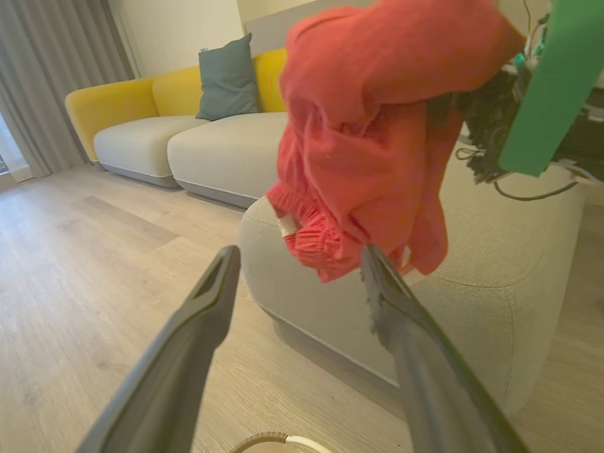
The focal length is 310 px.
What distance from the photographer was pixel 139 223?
1558mm

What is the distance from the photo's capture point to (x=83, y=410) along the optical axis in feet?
2.246

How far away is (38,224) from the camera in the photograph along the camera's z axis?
177.6 centimetres

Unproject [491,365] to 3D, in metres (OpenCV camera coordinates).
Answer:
(0.234, 0.173, 0.376)

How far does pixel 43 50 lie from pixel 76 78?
1.041 feet

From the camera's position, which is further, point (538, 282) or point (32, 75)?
point (32, 75)

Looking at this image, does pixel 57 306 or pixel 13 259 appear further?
pixel 13 259

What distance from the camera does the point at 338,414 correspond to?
588mm

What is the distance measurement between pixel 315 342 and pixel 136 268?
2.808 ft

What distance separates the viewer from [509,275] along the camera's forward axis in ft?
1.209

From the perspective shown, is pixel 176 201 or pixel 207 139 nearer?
pixel 207 139

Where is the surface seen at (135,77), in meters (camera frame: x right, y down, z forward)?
(-1.768, -1.581, 3.232)

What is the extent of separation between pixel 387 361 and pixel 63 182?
120.45 inches

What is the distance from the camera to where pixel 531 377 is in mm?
404

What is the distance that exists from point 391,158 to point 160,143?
72.57 inches

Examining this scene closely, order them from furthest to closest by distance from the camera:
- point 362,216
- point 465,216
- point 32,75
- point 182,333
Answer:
point 32,75 > point 465,216 > point 362,216 > point 182,333

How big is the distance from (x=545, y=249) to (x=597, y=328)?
461 millimetres

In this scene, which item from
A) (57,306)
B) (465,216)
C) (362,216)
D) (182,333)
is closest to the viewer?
(182,333)

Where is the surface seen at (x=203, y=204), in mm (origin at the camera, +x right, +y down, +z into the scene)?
(-518, -118, 1636)

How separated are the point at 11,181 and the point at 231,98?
241.3 cm

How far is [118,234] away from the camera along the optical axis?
1.474 meters

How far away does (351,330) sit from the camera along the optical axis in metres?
0.506

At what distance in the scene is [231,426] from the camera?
607 mm
